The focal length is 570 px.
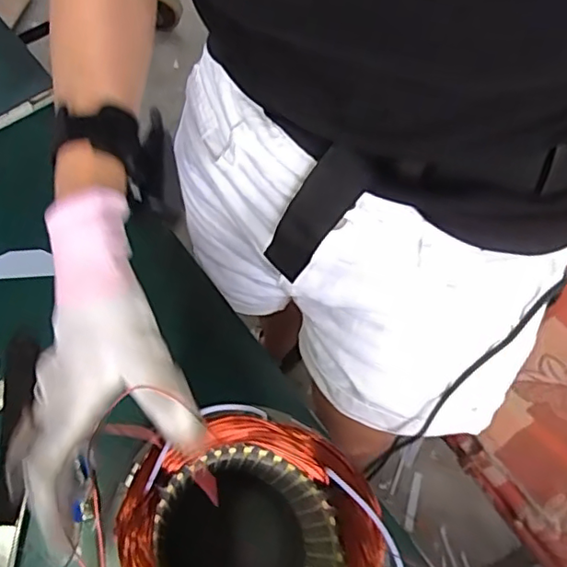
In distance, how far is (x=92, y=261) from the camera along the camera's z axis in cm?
28.8

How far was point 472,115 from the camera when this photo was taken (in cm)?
30.6

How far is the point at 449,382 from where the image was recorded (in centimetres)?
53.4

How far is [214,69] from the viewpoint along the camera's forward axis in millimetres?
414

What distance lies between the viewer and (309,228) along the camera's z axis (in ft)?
1.237

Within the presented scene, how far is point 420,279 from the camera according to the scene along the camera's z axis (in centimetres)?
42.1

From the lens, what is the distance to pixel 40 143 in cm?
60.2

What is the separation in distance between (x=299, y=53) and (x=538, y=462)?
1.998ft

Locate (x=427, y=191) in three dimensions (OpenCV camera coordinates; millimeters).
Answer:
(77, -54, 352)

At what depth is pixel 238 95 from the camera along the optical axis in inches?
15.56

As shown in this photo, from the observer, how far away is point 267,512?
1.536 ft

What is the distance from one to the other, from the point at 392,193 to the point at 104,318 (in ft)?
0.591

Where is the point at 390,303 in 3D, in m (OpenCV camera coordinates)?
(0.078, 0.013, 0.488)

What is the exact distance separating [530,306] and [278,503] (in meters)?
0.238

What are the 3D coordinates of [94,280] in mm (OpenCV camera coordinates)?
(-100, -2, 287)

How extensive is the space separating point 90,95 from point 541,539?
68.6 centimetres
